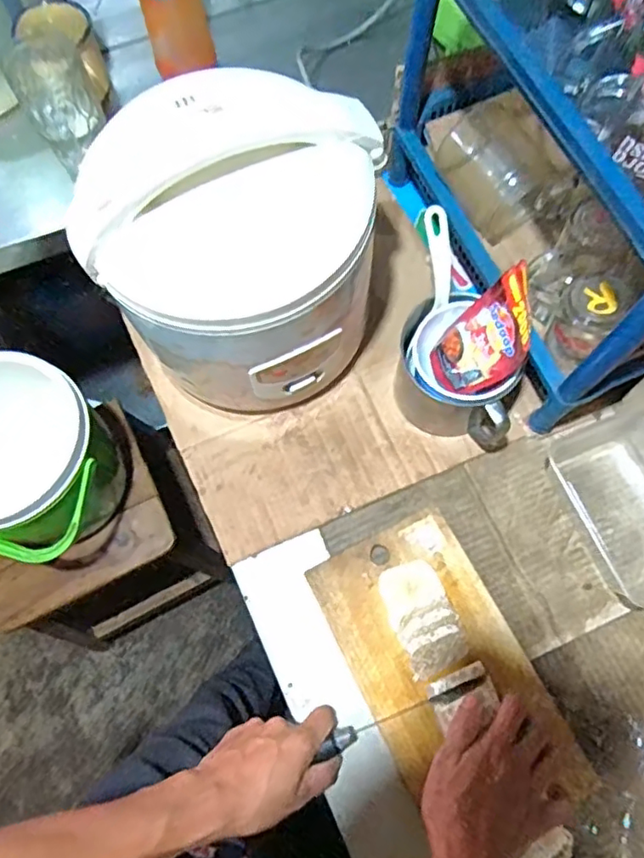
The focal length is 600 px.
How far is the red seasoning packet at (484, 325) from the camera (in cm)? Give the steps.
Endpoints: (528, 282), (433, 377)
Real span ≈ 12.7 cm
Span in the image = √((528 - 433)² + (377 - 282)²) = 134 px
Distance from the camera = focal length · real span / span in the image = 600 · 12.7 / 134 = 56.9 cm
